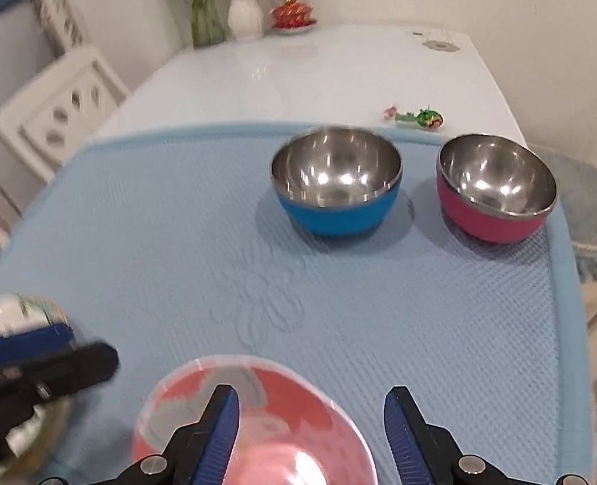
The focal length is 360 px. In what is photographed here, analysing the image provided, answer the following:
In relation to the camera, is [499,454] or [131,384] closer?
[499,454]

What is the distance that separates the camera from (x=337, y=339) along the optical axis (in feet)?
0.83

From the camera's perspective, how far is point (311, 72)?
595mm

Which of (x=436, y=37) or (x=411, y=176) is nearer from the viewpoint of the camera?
(x=411, y=176)

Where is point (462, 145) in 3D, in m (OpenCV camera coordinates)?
(0.152, -0.097, 0.310)

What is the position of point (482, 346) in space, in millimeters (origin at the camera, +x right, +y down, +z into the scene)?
(136, 73, 234)

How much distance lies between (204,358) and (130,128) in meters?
0.48

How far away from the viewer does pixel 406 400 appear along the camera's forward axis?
0.10 meters

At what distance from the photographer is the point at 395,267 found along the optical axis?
290mm

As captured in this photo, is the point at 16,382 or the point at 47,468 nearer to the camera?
the point at 16,382

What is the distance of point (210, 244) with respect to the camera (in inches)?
13.14

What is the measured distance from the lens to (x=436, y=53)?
0.63m

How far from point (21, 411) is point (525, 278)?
1.120ft

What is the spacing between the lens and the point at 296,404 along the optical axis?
18.9 cm

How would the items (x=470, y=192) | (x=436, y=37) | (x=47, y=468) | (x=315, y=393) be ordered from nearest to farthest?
(x=315, y=393)
(x=47, y=468)
(x=470, y=192)
(x=436, y=37)

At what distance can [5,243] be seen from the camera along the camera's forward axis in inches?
16.29

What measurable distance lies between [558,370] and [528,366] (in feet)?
0.09

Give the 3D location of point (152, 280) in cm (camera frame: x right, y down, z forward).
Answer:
(-13.6, 3.2, 31.5)

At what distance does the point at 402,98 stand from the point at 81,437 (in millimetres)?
562

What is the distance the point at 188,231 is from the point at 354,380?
217 mm

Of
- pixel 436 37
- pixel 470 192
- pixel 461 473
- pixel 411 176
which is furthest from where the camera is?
pixel 436 37

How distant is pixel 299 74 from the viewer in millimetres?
595

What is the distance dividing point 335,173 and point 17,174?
108.7 cm
